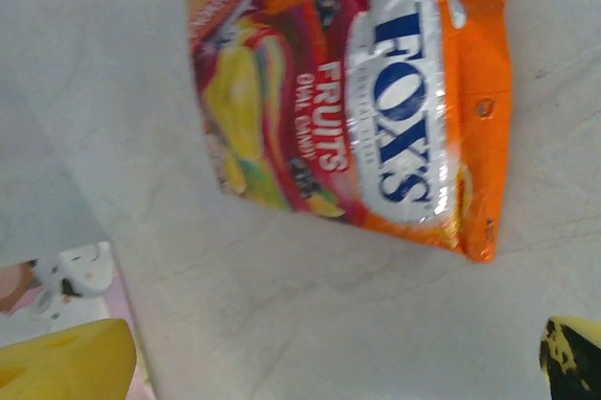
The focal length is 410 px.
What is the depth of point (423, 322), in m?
0.20
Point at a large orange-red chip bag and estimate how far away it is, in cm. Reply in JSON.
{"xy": [356, 100], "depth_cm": 15.1}
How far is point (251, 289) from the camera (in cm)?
25.2
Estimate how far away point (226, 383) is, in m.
0.28
